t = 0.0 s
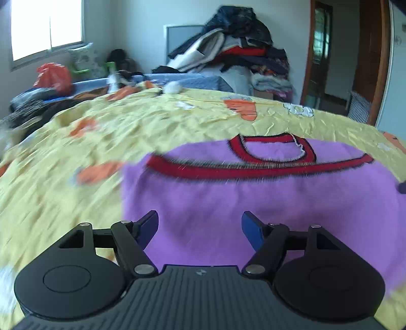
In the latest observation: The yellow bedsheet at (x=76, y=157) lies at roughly 0.290 meters from the camera.
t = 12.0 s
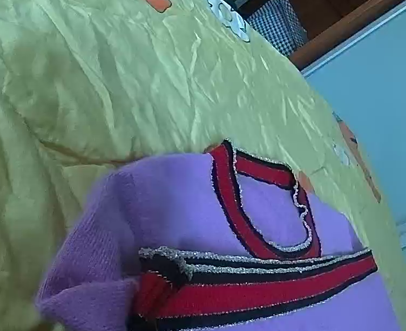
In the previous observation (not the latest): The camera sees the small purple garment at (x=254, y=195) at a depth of 0.230 meters.
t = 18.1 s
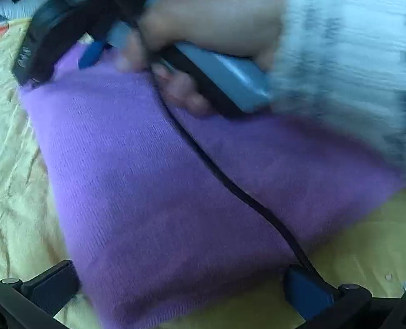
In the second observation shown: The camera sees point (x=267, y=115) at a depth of 0.459 meters.
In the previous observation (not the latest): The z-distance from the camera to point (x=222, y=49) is 0.460 meters.
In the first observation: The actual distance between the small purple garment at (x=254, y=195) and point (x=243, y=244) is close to 0.074 meters.
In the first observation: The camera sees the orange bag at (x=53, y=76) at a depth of 0.882 meters.
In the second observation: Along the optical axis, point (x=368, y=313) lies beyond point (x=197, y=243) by 0.177 meters.
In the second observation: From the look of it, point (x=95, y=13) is 0.276 meters from the camera.
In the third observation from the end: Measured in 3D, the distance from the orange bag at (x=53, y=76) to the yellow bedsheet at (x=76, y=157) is 1.183 meters.
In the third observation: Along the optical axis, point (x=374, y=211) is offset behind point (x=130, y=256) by 0.058 meters.
